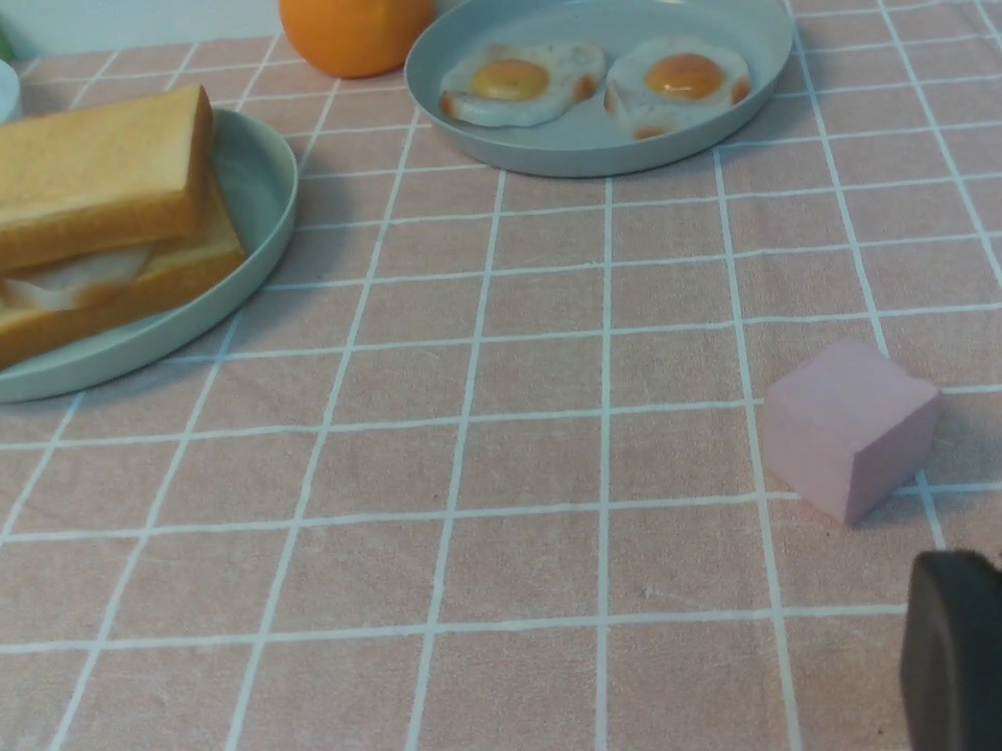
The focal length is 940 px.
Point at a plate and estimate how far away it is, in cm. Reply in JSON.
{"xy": [574, 147], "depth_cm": 43.6}
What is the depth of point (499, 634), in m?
0.262
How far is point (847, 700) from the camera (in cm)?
24.0
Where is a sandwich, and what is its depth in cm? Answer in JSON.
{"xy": [77, 225], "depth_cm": 34.8}
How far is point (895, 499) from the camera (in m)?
0.282
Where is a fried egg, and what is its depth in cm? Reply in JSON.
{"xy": [514, 85], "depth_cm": 46.5}
